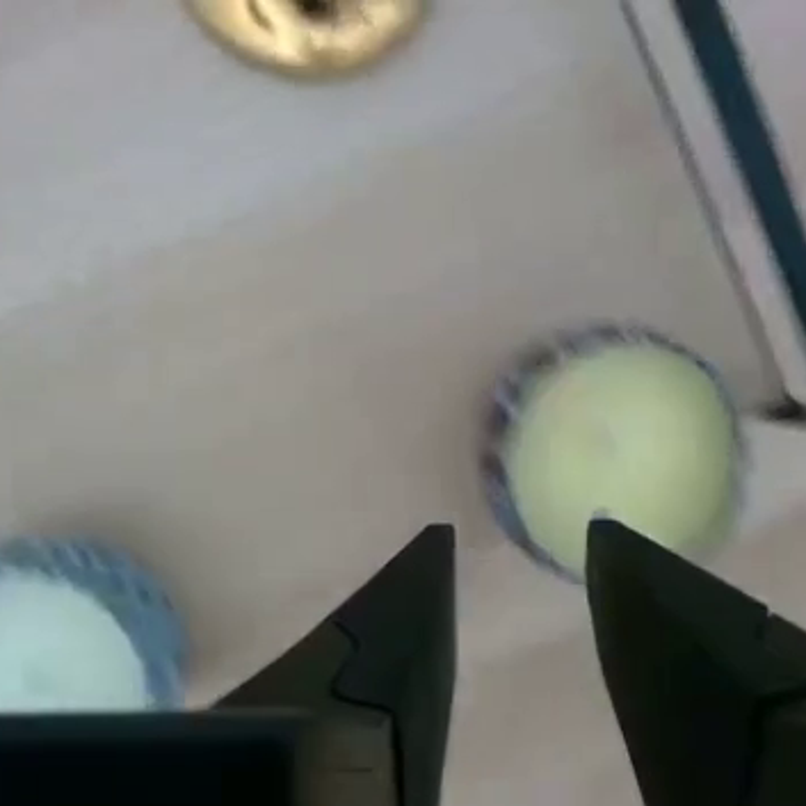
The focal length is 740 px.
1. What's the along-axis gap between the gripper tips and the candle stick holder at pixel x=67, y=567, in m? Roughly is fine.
0.04 m.
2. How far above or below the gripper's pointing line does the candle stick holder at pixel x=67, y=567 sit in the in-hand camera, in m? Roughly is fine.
0.03 m down.
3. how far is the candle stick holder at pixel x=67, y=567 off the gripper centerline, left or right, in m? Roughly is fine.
0.09 m left.
